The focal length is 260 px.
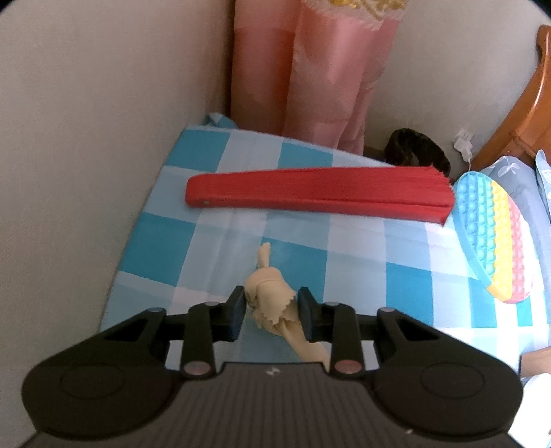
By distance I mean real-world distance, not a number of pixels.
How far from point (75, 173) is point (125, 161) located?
0.056m

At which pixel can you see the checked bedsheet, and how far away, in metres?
[362,248], 0.216 metres

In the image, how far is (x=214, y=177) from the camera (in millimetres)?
217

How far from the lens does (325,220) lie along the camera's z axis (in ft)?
0.738

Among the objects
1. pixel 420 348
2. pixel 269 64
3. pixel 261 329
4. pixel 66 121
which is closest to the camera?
pixel 420 348

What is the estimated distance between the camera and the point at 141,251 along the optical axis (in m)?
0.189

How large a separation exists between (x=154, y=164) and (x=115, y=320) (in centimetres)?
14.1

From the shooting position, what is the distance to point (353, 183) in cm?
22.8

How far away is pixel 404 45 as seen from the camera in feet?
1.967

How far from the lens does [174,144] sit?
0.247 m

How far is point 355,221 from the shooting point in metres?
0.229

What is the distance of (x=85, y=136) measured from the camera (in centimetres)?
11.2

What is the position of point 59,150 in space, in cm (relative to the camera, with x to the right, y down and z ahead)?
(-11.0, -4.2, 9.4)

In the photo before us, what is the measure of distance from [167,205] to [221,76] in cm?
24.2

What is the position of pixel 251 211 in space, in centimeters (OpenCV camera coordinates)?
(-1.9, -1.7, 21.9)

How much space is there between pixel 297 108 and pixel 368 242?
8.26 inches

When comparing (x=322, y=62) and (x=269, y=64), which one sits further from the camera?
(x=269, y=64)

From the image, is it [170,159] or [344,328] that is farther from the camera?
[170,159]

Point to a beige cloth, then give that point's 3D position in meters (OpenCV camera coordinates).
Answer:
[272, 303], at (0.000, 0.037, 0.130)

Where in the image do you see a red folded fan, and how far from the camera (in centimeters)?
(317,190), 22.3 centimeters
